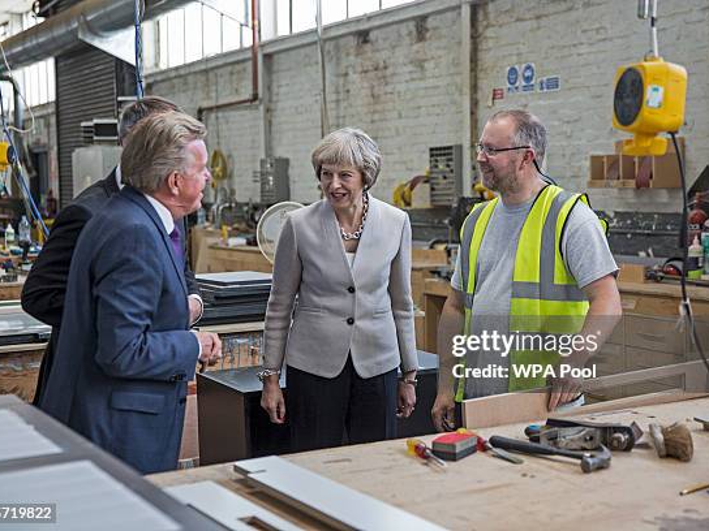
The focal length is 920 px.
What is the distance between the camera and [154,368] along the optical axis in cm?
186

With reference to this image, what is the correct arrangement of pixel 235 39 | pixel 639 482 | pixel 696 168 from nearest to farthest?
pixel 639 482 < pixel 696 168 < pixel 235 39

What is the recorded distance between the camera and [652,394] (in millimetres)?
2106

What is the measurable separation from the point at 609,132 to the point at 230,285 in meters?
3.03

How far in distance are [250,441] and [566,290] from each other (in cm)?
102

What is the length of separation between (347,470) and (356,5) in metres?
6.83

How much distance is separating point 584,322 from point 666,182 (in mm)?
3012

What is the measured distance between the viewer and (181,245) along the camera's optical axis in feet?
7.49

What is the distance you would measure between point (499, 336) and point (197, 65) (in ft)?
27.8

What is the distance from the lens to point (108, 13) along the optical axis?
810 cm

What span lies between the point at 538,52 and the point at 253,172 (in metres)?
4.13

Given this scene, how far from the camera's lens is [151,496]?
942 millimetres

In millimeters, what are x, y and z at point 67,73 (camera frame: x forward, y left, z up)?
(12106, 3777, 2527)

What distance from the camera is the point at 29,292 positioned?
214cm

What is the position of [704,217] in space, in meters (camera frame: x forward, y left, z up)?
(4.52, -1.73, 0.24)

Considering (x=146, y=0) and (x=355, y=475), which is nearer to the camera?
(x=355, y=475)

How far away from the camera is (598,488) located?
145 cm

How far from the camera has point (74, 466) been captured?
1.00 meters

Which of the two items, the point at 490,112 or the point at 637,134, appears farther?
the point at 490,112

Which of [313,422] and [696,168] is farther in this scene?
[696,168]

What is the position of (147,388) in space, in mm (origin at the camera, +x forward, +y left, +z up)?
(1914, 430, -256)

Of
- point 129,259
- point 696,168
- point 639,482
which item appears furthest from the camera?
point 696,168

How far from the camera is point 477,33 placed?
6533 mm
